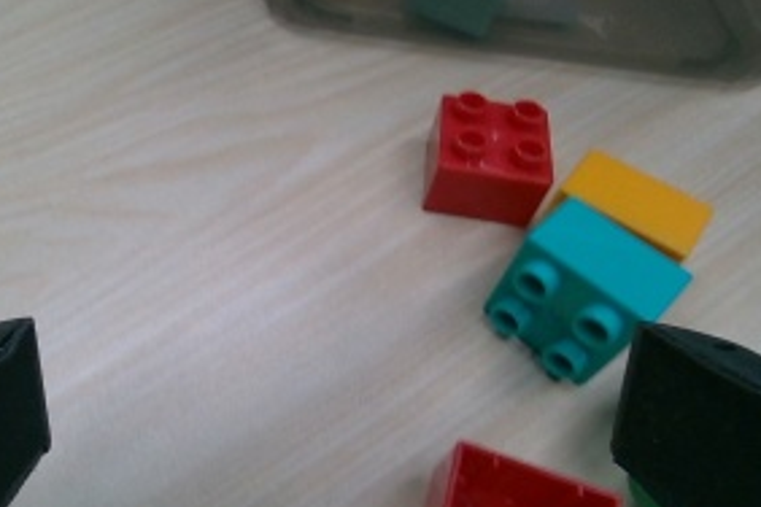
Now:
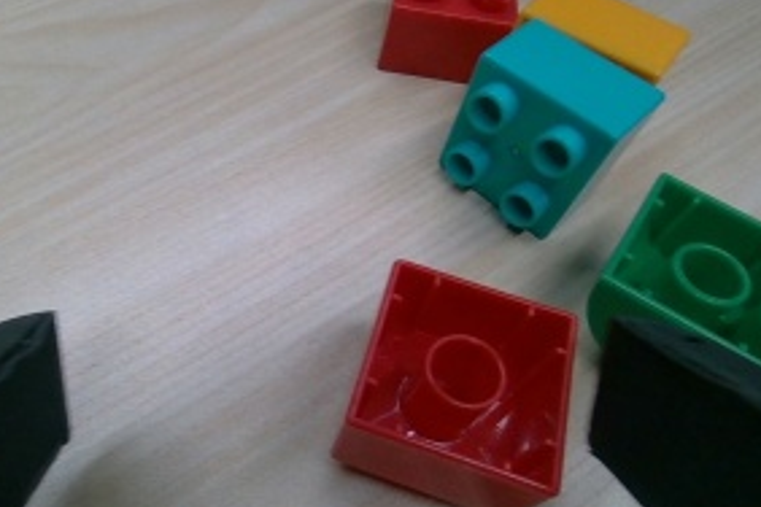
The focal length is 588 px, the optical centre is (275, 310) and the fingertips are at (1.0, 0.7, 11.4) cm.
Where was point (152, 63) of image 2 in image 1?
[218, 208]
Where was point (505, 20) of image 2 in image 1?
[543, 178]
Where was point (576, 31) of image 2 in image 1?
[610, 208]
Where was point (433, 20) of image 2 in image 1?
[475, 177]
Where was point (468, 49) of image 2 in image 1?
[508, 200]
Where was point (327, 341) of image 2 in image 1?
[390, 492]
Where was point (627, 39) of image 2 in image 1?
[657, 218]
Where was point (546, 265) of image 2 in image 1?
[584, 412]
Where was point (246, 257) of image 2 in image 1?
[315, 408]
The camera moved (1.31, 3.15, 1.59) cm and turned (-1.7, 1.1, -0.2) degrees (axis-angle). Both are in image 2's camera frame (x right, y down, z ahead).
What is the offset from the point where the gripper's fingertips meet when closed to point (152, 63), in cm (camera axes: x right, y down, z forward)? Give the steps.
Same point in image 1: (218, 208)
Lens distortion: small
With the camera's turn undone = (218, 208) rotated by (1.7, -1.1, 0.2) degrees = (207, 189)
Disparity in y = 189 − 63 = 126 px
Pixels from centre = 189 − 310 = -121 px
Depth = (focal length × move down − pixels from centre × move ahead) ÷ disparity = (588 × 3.15 − (-121) × 1.59) ÷ 126 = (1852.2 − (-192.39)) ÷ 126 = 2044.59 ÷ 126 = 16.2 cm
Right of the camera = (x − centre x) × depth ÷ focal length = (152 − 275) × 16.2 ÷ 588 = -3.4 cm
Down from the camera = (y − centre y) × depth ÷ focal length = (63 − 310) × 16.2 ÷ 588 = -6.8 cm
Offset = (right, down, depth) − fingertips = (-3.4, -6.8, 16.2) − (1.0, 0.7, 11.4) = (-4.4, -7.5, 4.8) cm
Between the fingers? no
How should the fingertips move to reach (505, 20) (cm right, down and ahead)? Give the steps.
Same point in image 1: (543, 178)
Lens distortion: small
With the camera's turn undone = (543, 178) rotated by (1.7, -1.1, 0.2) degrees = (532, 162)
Disparity in y = 162 − 20 = 142 px
Pixels from centre = 162 − 310 = -148 px
Depth = (focal length × move down − pixels from centre × move ahead) ÷ disparity = (588 × 3.15 − (-148) × 1.59) ÷ 142 = (1852.2 − (-235.32)) ÷ 142 = 2087.52 ÷ 142 = 14.7 cm
Right of the camera = (x − centre x) × depth ÷ focal length = (505 − 275) × 14.7 ÷ 588 = 5.8 cm
Down from the camera = (y − centre y) × depth ÷ focal length = (20 − 310) × 14.7 ÷ 588 = -7.2 cm
Offset = (right, down, depth) − fingertips = (5.8, -7.2, 14.7) − (1.0, 0.7, 11.4) = (4.8, -7.9, 3.3) cm
Between the fingers? no
